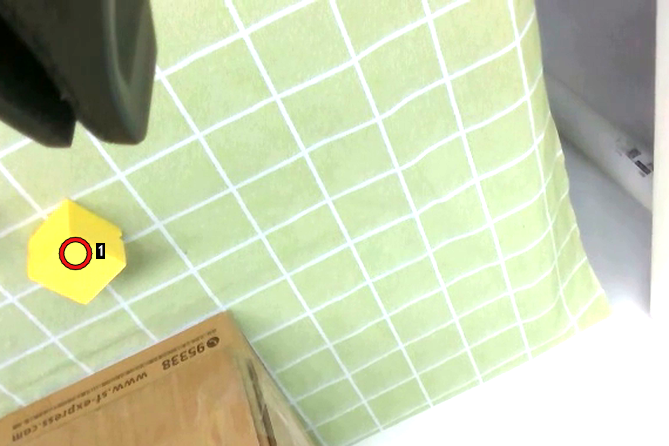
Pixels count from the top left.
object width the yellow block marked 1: 5 centimetres
